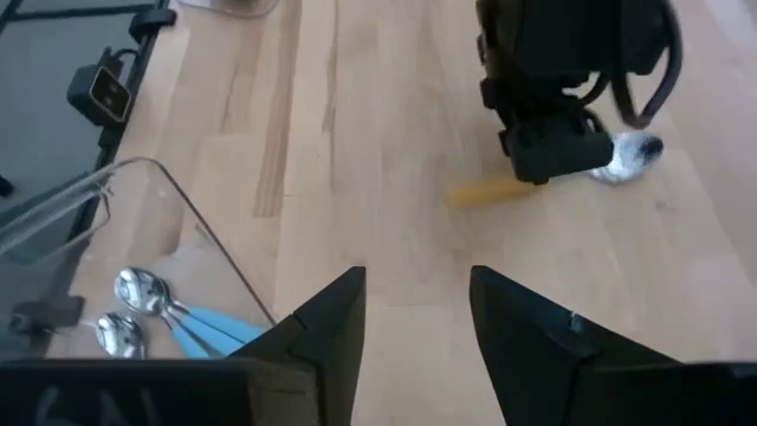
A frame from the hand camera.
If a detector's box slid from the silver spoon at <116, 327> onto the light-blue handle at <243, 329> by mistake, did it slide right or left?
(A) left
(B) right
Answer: (B) right
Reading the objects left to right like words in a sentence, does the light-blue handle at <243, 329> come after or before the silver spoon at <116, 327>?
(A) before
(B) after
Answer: (B) after
